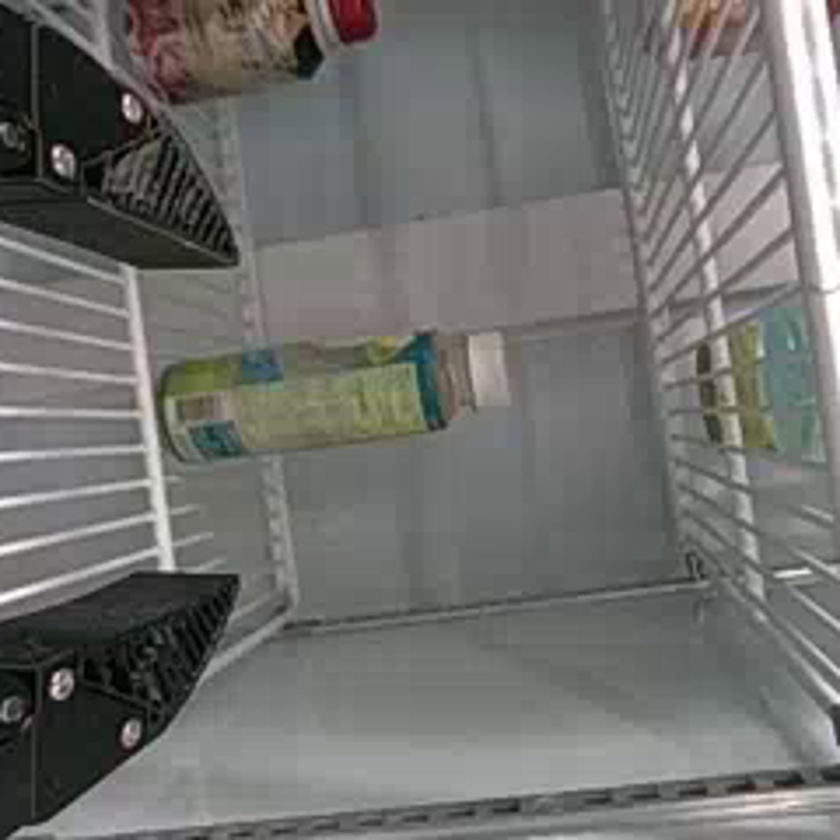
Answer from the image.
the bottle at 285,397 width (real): 2.0 inches
